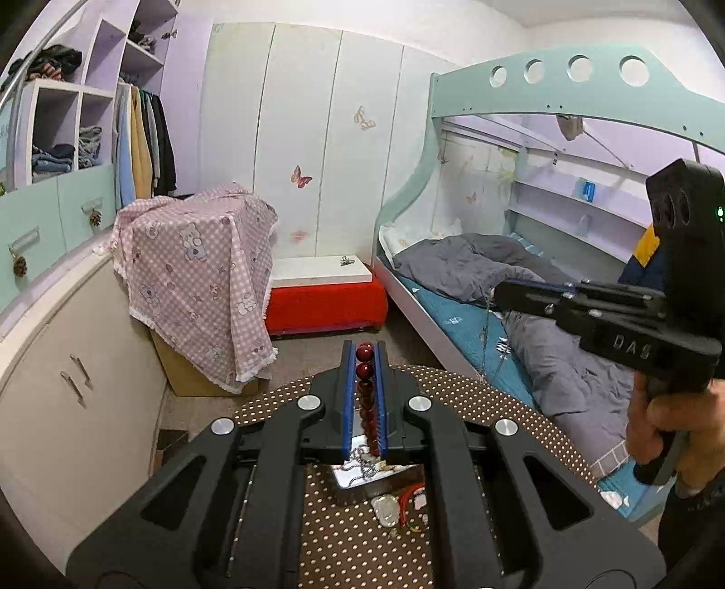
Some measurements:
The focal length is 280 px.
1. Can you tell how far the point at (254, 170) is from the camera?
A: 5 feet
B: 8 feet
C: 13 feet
A: 5 feet
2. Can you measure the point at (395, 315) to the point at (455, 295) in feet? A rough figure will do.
2 feet
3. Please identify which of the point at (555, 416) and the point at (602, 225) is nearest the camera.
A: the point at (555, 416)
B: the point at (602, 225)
A: the point at (555, 416)
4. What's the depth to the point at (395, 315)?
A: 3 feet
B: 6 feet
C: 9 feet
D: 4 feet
B: 6 feet
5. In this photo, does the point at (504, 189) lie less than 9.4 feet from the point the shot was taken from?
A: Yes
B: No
A: Yes
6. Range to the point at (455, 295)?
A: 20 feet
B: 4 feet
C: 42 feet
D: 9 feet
B: 4 feet
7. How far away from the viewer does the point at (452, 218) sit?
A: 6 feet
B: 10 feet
A: 6 feet
